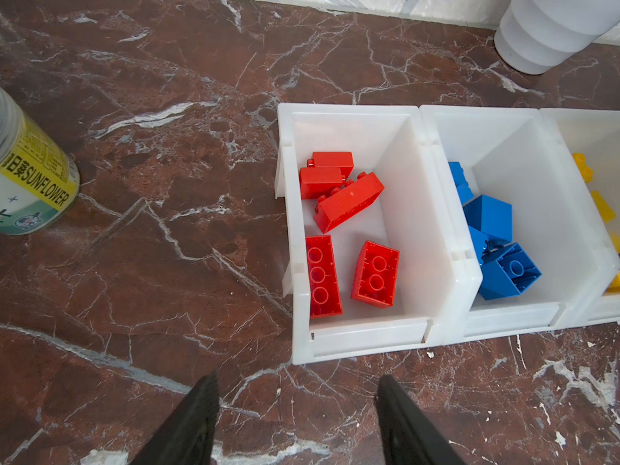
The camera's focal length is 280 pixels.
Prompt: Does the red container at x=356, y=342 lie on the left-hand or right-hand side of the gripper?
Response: Right for the red container at x=356, y=342.

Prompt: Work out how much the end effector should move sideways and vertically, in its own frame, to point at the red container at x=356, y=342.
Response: Move 4.6 cm right and 7.2 cm down.

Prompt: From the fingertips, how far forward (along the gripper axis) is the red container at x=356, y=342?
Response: 8.8 cm.

